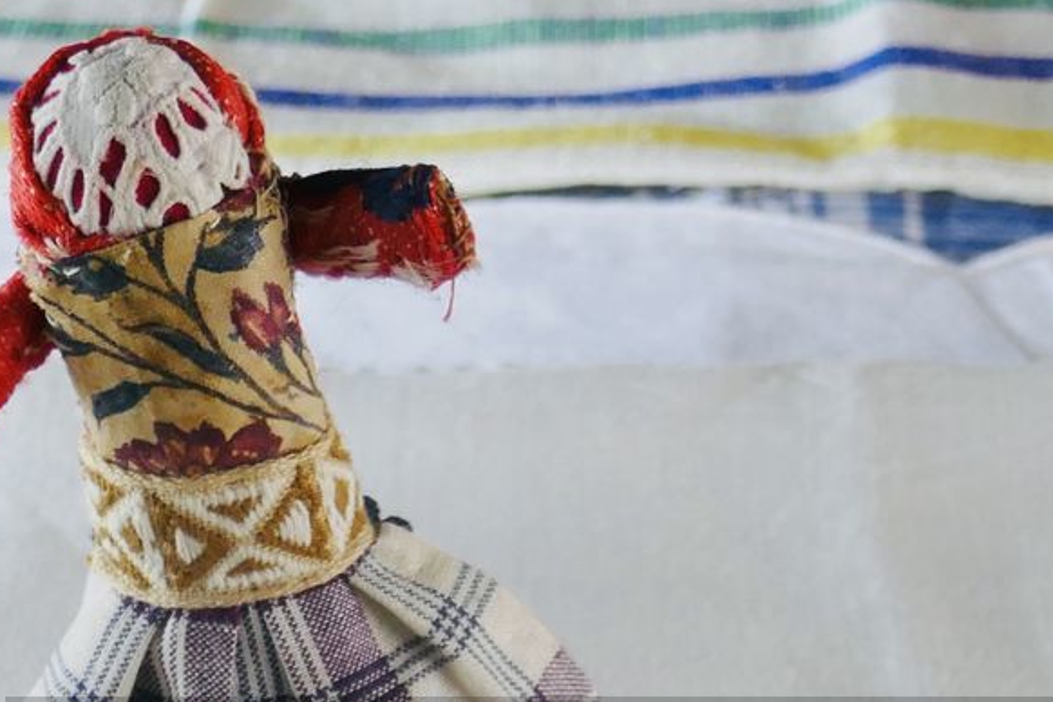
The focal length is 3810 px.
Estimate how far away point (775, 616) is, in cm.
71.5
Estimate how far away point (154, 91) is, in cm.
53.6
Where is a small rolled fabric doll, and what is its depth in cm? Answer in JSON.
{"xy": [268, 672], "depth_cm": 57.8}
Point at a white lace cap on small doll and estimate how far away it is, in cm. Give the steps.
Location: (134, 140)
Edge pixels: (31, 109), (246, 176)
Size in the image = sqrt((246 - 31)^2 + (176 - 109)^2) = 225 px
True size: about 3.2 cm
Distance = focal length * true size / size in the image = 3810 * 3.2 / 225 = 54.2 cm
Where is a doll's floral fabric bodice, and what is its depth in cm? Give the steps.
Location: (201, 411)
Edge pixels: (154, 230), (252, 597)
Size in the image = sqrt((252 - 154)^2 + (597 - 230)^2) = 380 px
True size: about 5.5 cm
Distance = focal length * true size / size in the image = 3810 * 5.5 / 380 = 55.1 cm
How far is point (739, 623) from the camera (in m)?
0.715
